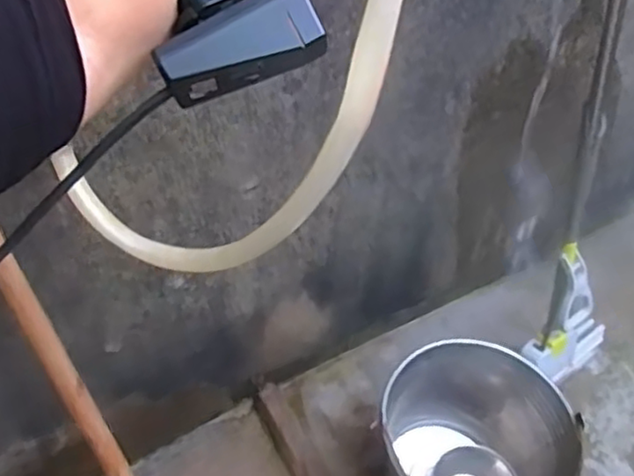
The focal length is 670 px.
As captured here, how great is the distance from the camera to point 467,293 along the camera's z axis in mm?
1588

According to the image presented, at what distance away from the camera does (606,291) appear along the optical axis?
1.63 meters

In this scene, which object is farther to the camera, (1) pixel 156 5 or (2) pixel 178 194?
(2) pixel 178 194

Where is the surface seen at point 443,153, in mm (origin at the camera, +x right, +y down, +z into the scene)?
(216, -146, 1156)

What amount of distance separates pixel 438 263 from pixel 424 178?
0.27 meters

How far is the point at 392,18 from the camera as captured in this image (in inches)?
15.20

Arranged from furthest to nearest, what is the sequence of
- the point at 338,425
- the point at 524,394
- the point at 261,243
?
1. the point at 338,425
2. the point at 524,394
3. the point at 261,243

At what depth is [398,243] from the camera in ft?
4.14

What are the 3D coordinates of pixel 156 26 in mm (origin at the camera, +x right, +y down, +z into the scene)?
(-66, -87, 269)

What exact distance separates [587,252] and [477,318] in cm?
39.2

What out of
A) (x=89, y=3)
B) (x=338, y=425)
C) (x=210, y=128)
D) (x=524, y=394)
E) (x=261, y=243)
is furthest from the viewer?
(x=338, y=425)

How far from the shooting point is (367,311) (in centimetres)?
138.9

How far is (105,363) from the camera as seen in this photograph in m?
1.08

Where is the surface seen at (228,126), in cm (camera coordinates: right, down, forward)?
(-11.5, -14.5, 85.9)

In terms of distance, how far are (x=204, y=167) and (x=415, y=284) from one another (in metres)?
0.64

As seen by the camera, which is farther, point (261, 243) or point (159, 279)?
point (159, 279)

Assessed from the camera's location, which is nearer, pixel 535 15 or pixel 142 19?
pixel 142 19

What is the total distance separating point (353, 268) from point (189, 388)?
37.0 cm

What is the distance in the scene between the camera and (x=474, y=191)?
50.58 inches

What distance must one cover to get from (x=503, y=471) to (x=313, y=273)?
1.564ft

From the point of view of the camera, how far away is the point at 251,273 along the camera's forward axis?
1057mm

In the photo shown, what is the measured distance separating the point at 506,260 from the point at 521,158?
1.019 feet

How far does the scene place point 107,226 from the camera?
56.0 cm
